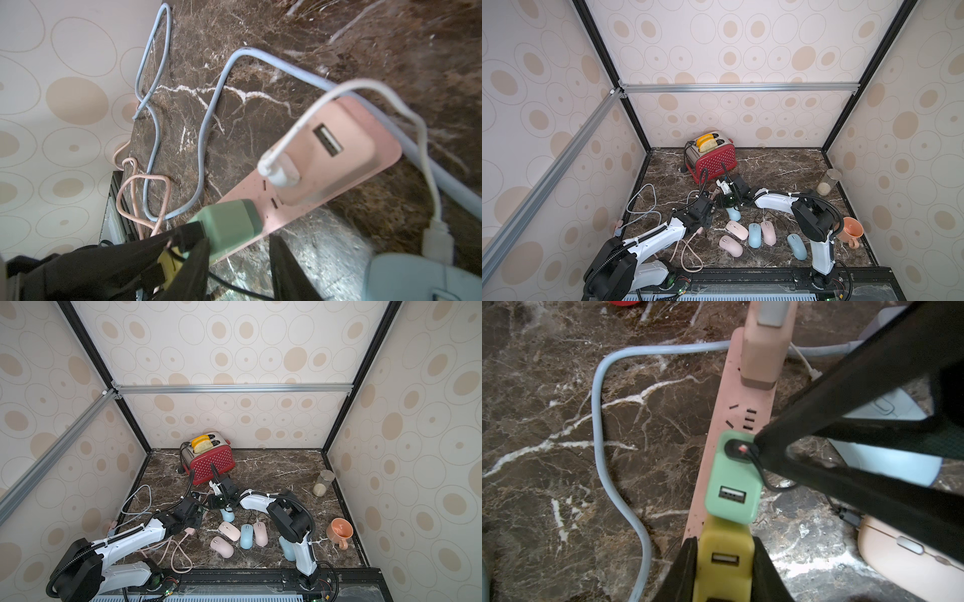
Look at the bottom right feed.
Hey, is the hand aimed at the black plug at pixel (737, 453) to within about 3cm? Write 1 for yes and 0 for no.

0

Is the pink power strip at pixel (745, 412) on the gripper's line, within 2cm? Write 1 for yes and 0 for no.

0

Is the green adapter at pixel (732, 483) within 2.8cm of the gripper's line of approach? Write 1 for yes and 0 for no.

0

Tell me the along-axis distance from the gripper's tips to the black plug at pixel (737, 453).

0.7cm

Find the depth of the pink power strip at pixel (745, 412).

13.1cm

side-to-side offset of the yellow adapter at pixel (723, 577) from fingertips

Right 0.1cm

